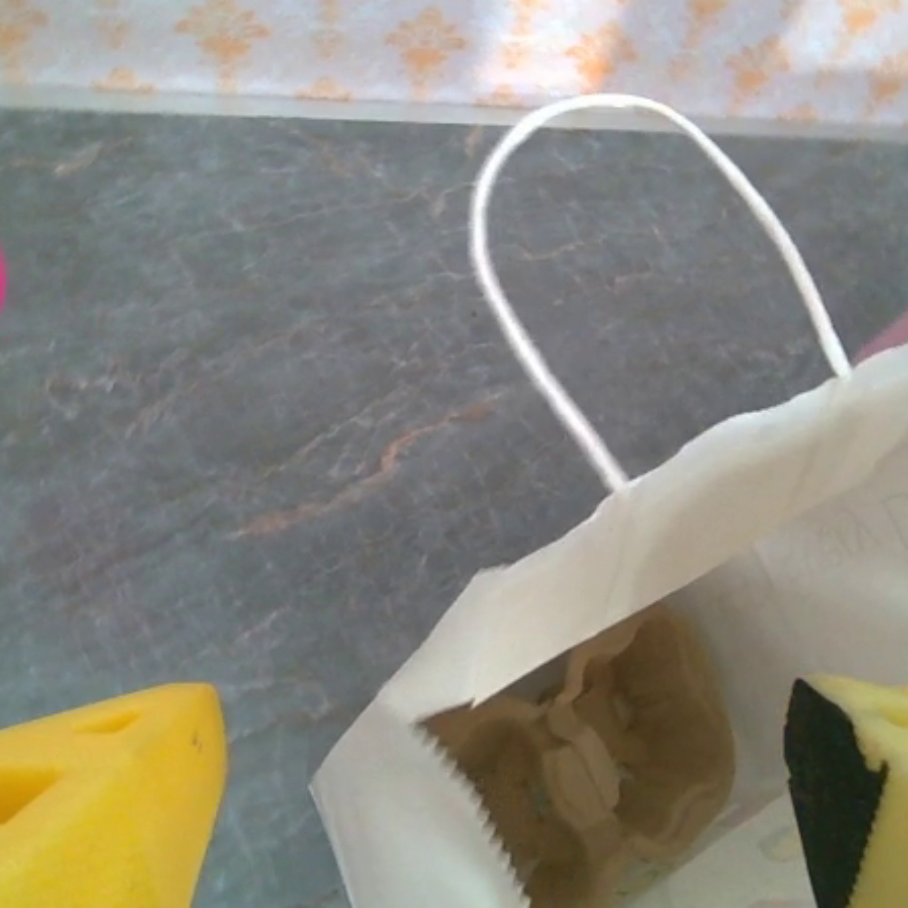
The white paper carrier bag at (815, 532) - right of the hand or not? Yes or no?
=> yes
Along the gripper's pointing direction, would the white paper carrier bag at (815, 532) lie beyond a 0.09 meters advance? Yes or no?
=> yes
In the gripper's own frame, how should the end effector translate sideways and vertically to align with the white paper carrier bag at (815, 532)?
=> right by 0.126 meters, down by 0.105 meters
